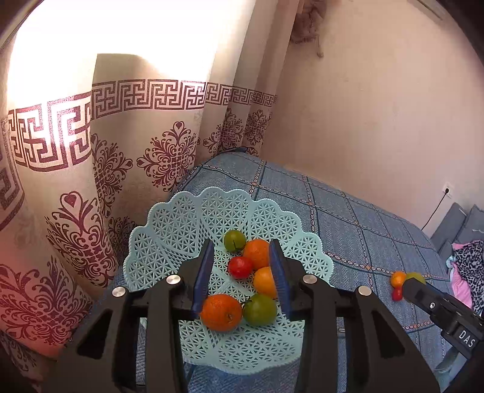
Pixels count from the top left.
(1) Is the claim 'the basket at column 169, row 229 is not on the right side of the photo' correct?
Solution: yes
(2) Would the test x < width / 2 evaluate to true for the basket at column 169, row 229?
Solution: yes
